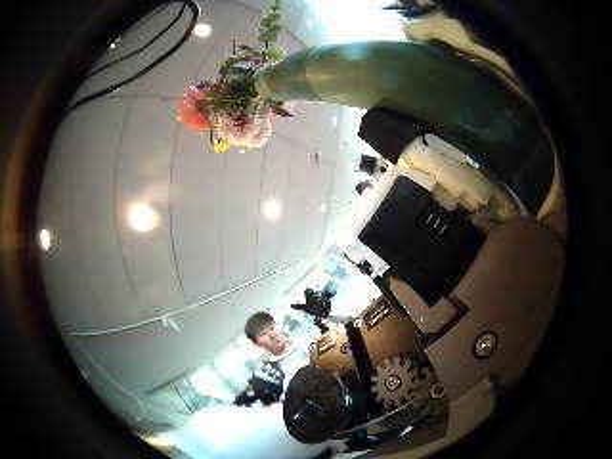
Which is further off, the surface at (180, 180) or the surface at (209, 186)?
a) the surface at (180, 180) b) the surface at (209, 186)
b)

Determine whether the surface at (278, 335) is located at a distance greater than 1 meter from the camera.
a) No b) Yes
a)

For my depth test, please say which of the surface at (276, 207) and the surface at (207, 161) is the farther object.
a) the surface at (276, 207) b) the surface at (207, 161)
a)

